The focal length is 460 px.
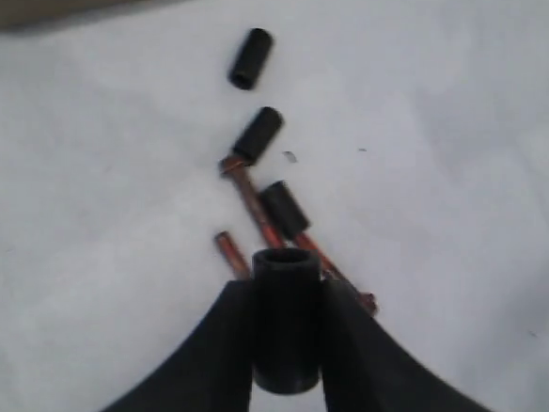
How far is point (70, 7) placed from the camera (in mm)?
231

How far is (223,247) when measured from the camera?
26.7 centimetres

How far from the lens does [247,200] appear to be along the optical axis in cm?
27.5

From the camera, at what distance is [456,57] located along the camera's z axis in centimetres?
37.5

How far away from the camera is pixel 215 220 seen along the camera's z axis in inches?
10.80

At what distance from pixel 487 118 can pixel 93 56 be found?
305mm

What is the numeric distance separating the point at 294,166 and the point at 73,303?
0.492ft

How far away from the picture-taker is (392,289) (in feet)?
1.066

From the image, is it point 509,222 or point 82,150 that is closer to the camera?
point 82,150

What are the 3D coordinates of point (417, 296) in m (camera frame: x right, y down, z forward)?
(0.103, 0.065, 0.334)

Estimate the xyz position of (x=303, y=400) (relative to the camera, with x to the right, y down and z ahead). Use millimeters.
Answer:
(17, 117, 286)

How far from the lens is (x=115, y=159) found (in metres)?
0.253

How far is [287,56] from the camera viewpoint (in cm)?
30.6

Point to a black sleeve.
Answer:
(286, 347)

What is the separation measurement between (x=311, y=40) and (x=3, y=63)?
18.5cm

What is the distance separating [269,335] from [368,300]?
0.210m

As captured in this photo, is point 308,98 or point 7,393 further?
point 308,98

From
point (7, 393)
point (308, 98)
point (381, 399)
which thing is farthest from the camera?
point (308, 98)
